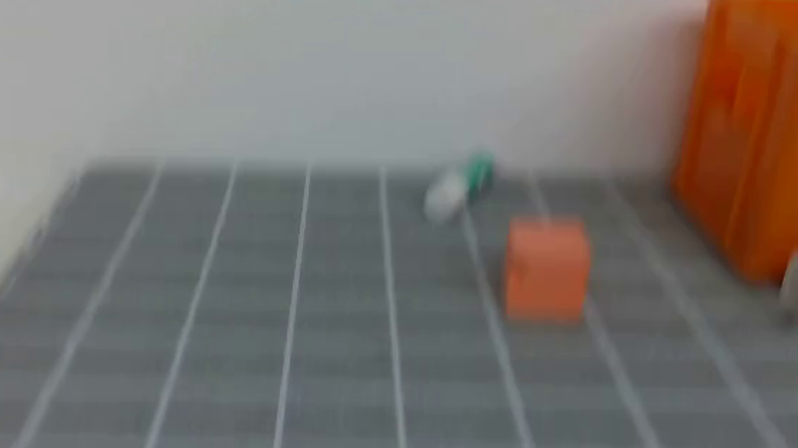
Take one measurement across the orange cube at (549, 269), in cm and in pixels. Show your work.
True size: about 4.1 cm
Edges: (504, 268), (589, 271)
Apparent size = sqrt((589 - 504)^2 + (271 - 268)^2) = 85 px
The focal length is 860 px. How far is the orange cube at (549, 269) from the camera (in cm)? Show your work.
Distance from the camera = focal length * true size / apparent size = 860 * 4.1 / 85 = 41.5 cm
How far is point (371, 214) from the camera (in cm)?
55.8
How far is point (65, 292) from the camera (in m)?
0.47
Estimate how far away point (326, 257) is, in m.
0.50
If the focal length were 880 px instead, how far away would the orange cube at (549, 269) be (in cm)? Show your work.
Distance from the camera = focal length * true size / apparent size = 880 * 4.1 / 85 = 42.4 cm
